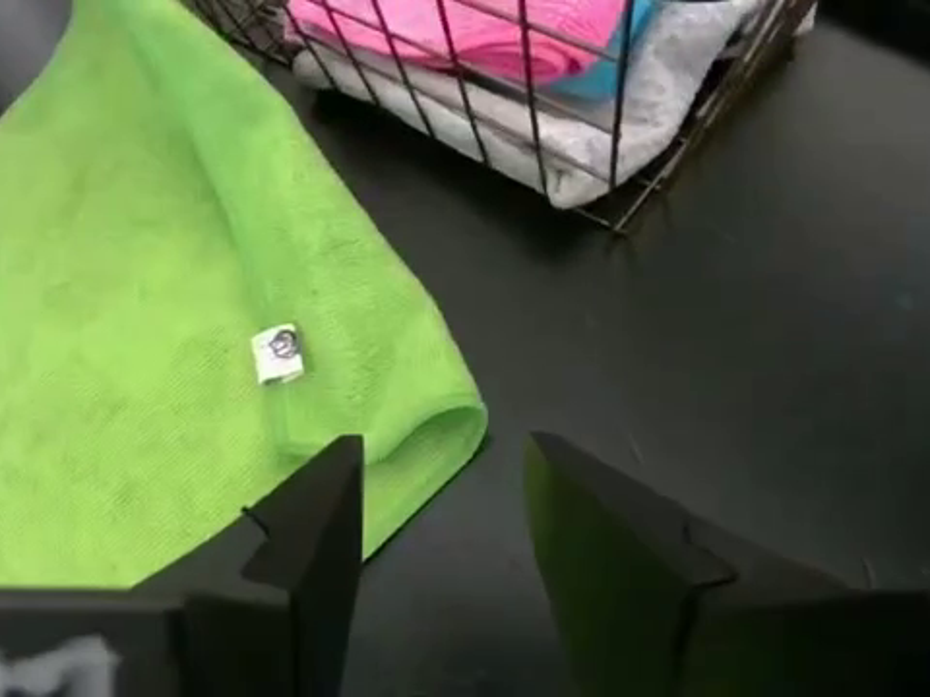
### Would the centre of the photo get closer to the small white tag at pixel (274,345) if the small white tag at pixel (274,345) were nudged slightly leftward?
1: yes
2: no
2

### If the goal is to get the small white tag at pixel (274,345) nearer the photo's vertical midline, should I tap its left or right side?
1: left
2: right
1

